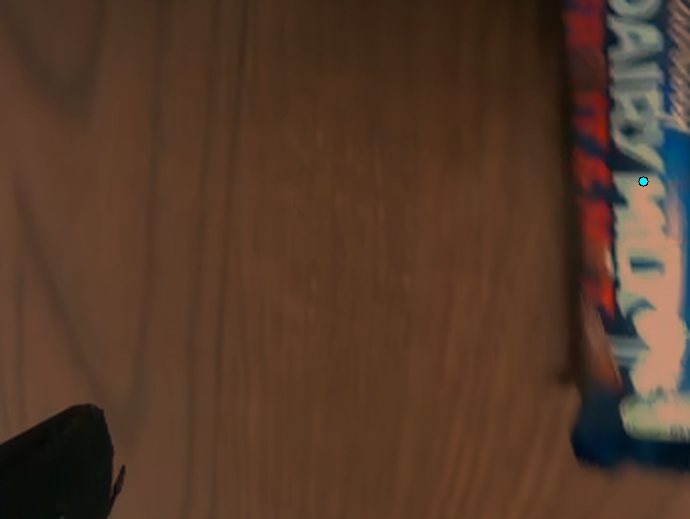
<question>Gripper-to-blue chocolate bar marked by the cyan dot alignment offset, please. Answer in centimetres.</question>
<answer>4.8 centimeters right / 2.1 centimeters up</answer>
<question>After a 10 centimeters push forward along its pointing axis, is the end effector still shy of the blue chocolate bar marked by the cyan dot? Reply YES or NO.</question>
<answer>NO</answer>
